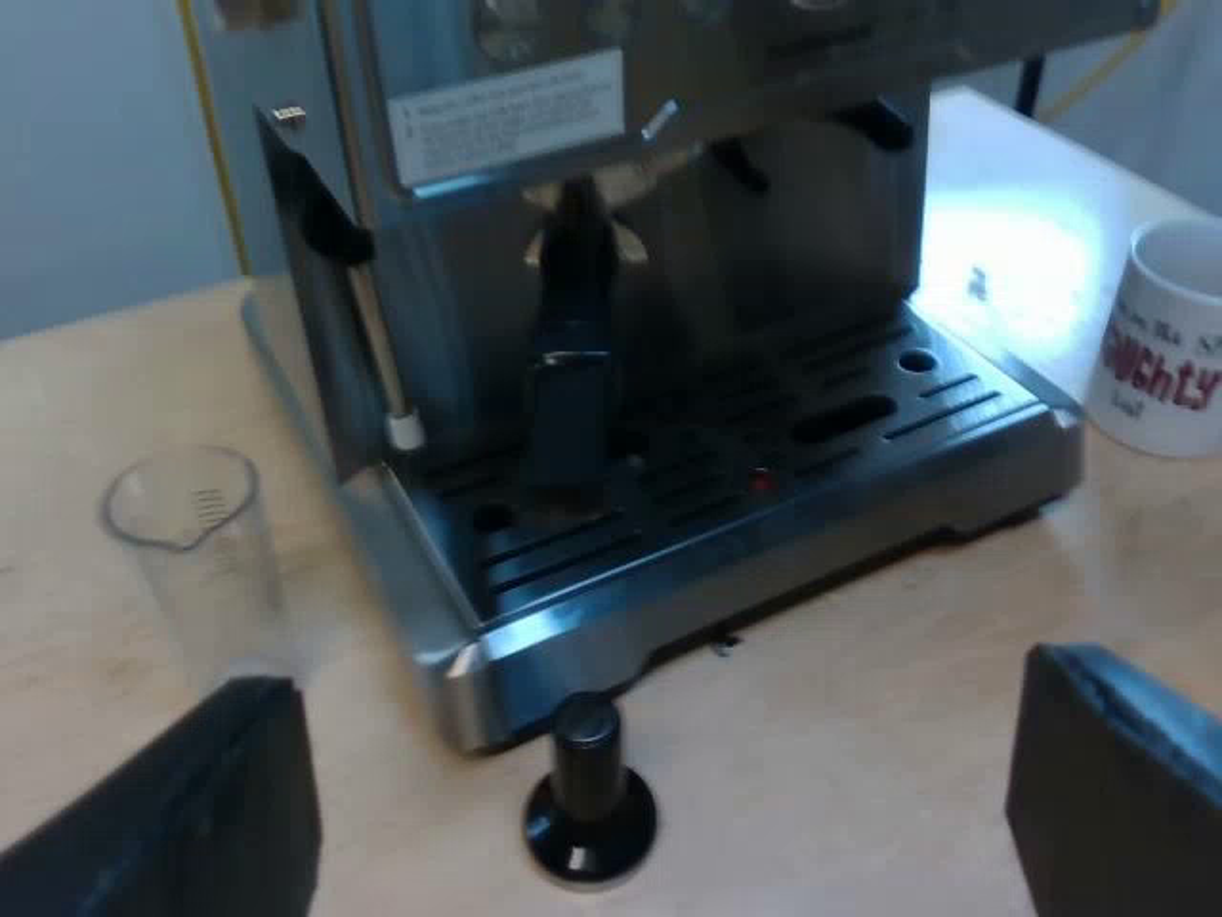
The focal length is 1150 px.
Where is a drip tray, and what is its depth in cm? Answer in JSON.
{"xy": [764, 478], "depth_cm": 49.8}
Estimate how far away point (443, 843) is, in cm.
43.2
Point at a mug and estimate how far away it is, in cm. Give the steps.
Position in the image: (1169, 341)
Endpoints: (1153, 224), (1153, 453)
Size in the image = 453 - 224 = 229 px
True size ~ 11.3 cm
Depth = focal length * true size / size in the image = 1150 * 11.3 / 229 = 56.7 cm
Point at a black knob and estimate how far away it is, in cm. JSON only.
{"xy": [590, 793], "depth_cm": 40.1}
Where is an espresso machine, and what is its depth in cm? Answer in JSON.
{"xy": [650, 287], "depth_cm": 52.5}
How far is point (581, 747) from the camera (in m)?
0.381
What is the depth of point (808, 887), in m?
0.417
